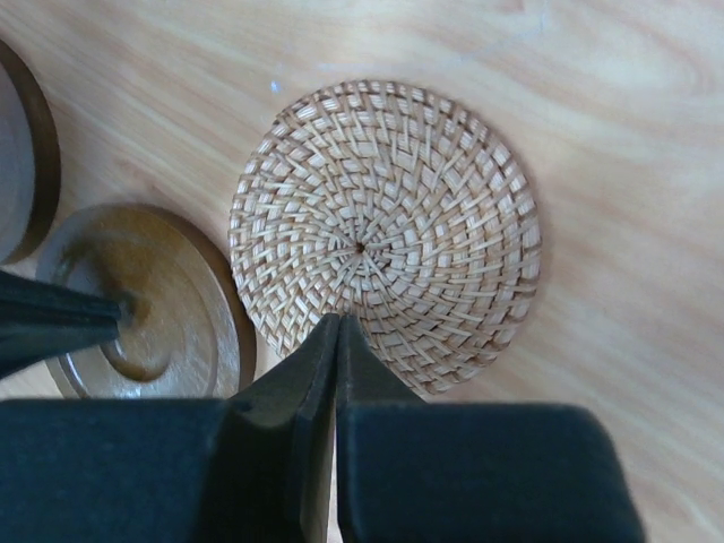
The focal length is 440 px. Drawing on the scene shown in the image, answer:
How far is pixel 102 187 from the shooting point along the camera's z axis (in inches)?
7.18

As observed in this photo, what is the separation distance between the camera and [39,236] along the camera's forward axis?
19.6 centimetres

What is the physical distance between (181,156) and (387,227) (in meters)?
0.09

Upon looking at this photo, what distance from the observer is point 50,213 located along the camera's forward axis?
192 mm

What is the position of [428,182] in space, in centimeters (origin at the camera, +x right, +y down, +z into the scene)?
(2.1, -2.6, 13.3)

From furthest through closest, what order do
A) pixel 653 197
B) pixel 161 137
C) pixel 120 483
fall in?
1. pixel 161 137
2. pixel 653 197
3. pixel 120 483

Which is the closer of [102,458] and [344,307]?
[102,458]

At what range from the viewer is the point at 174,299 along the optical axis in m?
0.17

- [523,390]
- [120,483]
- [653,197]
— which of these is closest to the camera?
[120,483]

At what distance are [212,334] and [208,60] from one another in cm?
9.9

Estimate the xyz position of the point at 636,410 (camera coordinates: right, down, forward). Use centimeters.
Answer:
(8.4, 4.3, 13.1)

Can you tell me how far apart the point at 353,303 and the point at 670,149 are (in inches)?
3.97

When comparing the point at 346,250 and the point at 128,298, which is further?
the point at 128,298

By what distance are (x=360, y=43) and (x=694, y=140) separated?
0.10 metres

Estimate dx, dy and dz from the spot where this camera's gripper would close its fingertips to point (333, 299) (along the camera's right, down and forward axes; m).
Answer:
(-0.002, -0.009, 0.002)

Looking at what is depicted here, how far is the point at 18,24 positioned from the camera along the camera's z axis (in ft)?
0.59

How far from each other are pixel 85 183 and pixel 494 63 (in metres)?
0.17

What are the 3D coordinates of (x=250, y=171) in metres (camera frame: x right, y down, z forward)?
(-0.038, -0.034, 0.153)

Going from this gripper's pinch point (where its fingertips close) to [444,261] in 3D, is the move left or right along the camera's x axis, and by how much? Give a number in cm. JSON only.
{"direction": "right", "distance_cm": 3.3}

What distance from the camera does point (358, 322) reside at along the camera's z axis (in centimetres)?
13.7

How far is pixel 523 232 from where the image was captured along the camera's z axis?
0.13 metres

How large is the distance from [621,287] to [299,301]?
0.10 meters

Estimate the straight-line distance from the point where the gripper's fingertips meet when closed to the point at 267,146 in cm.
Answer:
6.6

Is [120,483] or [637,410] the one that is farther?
[637,410]

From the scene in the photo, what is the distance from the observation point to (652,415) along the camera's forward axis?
0.427 feet

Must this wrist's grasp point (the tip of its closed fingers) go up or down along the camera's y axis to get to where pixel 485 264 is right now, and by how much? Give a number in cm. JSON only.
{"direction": "up", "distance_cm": 2.1}

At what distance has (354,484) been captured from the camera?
30mm
